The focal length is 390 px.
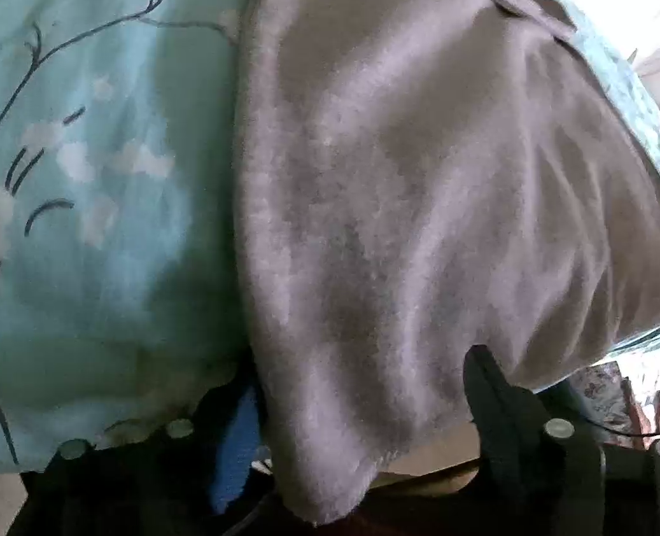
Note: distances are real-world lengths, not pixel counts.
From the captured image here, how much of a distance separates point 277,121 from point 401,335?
7.8 centimetres

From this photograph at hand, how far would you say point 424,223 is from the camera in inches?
5.28

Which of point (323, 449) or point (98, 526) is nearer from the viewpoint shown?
point (98, 526)

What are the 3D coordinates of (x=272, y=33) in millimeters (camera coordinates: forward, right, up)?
(130, -24, 88)

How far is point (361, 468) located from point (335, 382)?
2.8cm

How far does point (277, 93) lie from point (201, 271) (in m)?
0.065

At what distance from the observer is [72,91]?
0.082 meters

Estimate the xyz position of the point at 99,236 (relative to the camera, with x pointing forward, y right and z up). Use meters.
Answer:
(0.084, -0.056, 0.007)

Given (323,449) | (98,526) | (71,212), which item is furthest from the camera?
(323,449)

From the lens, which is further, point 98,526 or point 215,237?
point 215,237

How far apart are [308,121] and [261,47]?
3.5 cm

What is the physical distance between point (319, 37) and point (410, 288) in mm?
107

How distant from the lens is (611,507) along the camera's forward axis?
1.93 inches

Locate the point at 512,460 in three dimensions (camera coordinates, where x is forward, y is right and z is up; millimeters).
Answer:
(66, 35, -39)

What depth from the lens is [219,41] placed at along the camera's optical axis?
11.9cm

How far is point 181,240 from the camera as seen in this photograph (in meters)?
0.098

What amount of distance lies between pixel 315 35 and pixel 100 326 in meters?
0.133

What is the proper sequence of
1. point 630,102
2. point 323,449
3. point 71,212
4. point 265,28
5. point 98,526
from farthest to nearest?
point 630,102 > point 265,28 > point 323,449 > point 71,212 > point 98,526

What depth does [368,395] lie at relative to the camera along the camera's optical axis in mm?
113

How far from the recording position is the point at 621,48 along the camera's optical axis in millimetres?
734

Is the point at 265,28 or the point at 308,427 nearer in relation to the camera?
the point at 308,427

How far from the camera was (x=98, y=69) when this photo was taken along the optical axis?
0.290 ft

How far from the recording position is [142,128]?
0.095 metres
